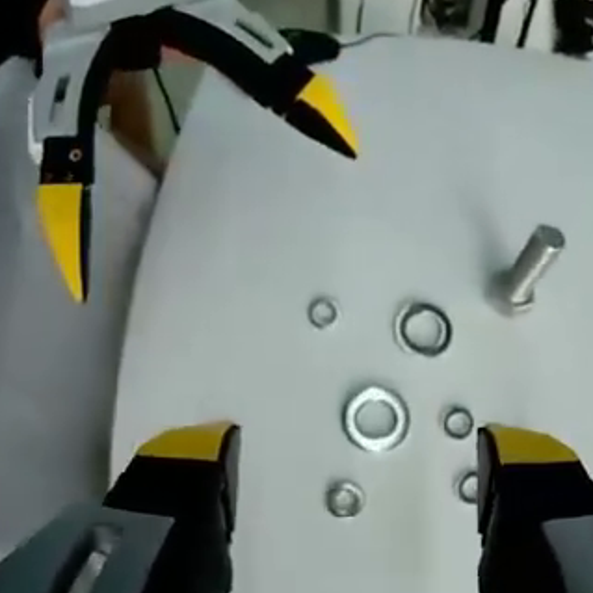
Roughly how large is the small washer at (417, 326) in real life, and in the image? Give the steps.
Real size ≈ 3.5 cm
Opposite edges: (394, 320), (450, 336)
Apparent size = √((450 - 394)² + (336 - 320)²) = 58 px
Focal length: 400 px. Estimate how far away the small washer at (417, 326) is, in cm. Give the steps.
Distance = focal length · real size / apparent size = 400 · 3.5 / 58 = 24.1 cm
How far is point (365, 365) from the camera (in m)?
0.22
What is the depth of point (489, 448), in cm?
8.9
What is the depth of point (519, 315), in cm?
23.3
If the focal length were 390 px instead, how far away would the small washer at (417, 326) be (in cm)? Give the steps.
Distance = focal length · real size / apparent size = 390 · 3.5 / 58 = 23.5 cm
